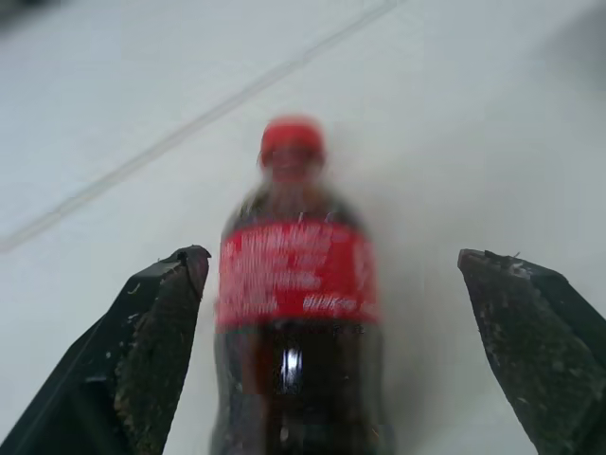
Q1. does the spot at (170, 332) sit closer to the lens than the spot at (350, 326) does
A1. Yes

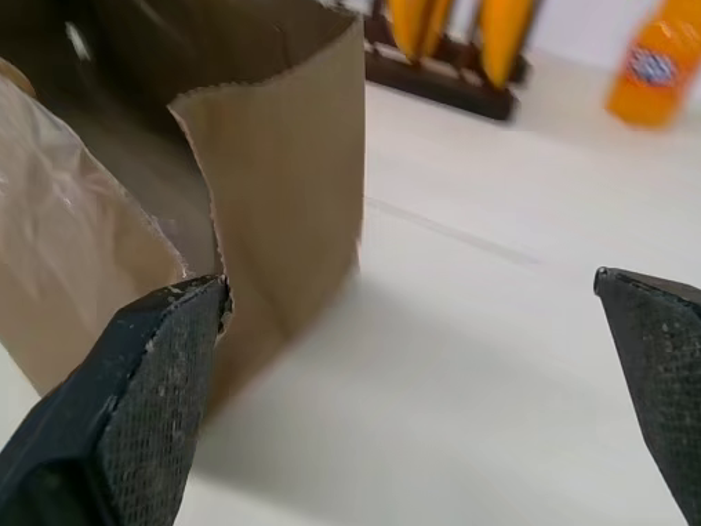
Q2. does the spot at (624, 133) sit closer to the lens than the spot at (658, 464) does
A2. No

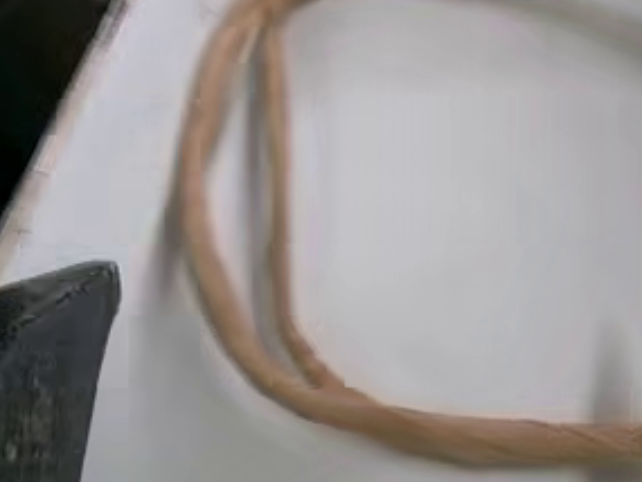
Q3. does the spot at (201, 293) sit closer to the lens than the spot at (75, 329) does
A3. No

